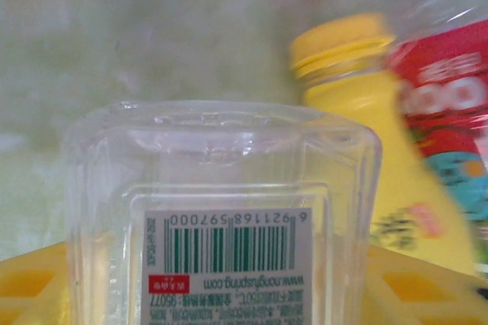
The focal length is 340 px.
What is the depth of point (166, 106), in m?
0.162
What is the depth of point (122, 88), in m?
0.157
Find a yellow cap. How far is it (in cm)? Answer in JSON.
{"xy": [348, 38], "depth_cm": 14.1}
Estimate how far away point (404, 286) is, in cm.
6.8
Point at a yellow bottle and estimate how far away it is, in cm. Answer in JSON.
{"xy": [338, 57], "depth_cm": 14.4}
